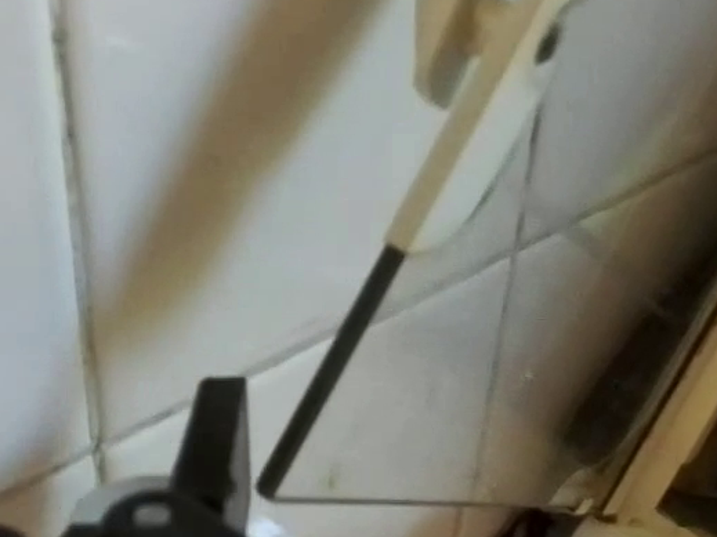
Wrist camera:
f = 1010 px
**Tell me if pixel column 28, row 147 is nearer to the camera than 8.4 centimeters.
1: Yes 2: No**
2: No

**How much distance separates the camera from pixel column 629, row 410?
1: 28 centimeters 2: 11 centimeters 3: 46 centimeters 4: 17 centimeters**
1: 28 centimeters

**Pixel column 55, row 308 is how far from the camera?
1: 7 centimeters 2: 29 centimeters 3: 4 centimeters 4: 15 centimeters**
4: 15 centimeters

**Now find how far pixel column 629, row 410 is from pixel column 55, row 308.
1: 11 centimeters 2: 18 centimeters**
2: 18 centimeters

